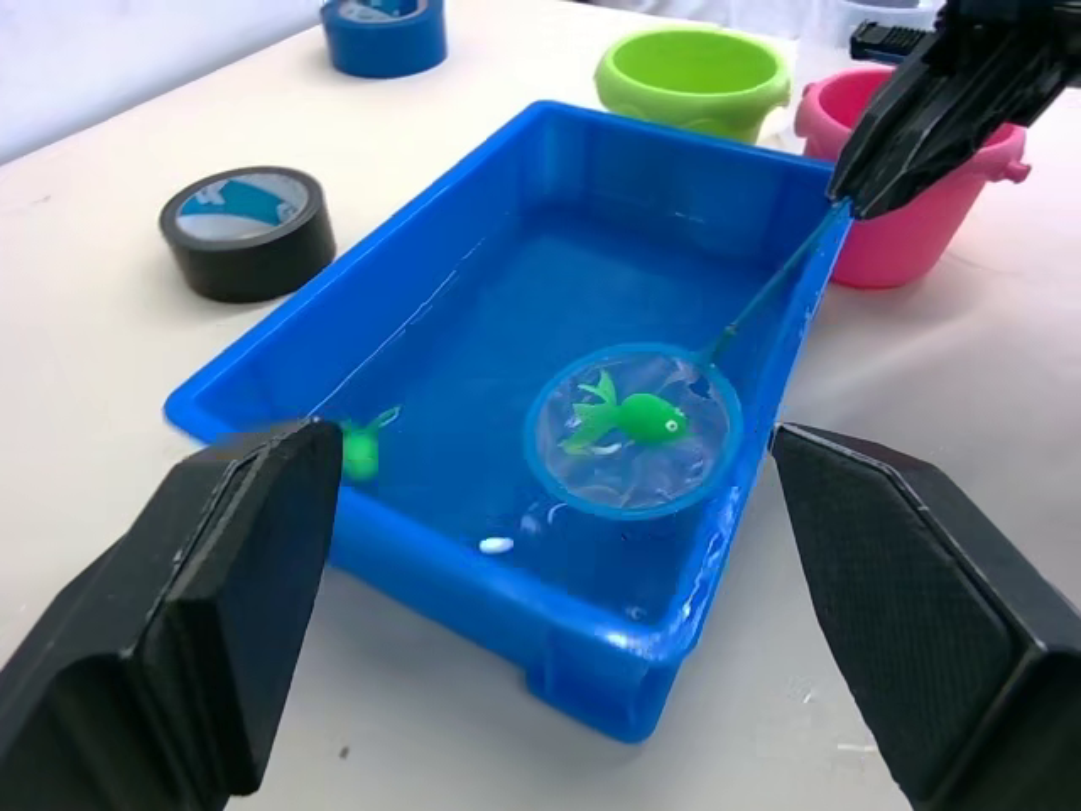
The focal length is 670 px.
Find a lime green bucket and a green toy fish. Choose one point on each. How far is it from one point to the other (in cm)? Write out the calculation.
Lime green bucket: pixel (703, 80), depth ~ 44.4 cm
Green toy fish: pixel (362, 440), depth ~ 27.4 cm
Difference across the image ~ 29.6 cm
Depth difference = 44.4 - 27.4 = 17.0 cm
Total distance = sqrt(difference across the image**2 + depth difference**2) = sqrt(29.6**2 + 17.0**2) = 34.1 cm
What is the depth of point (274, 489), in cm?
7.0
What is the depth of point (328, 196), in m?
0.447
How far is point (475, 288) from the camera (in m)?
0.360
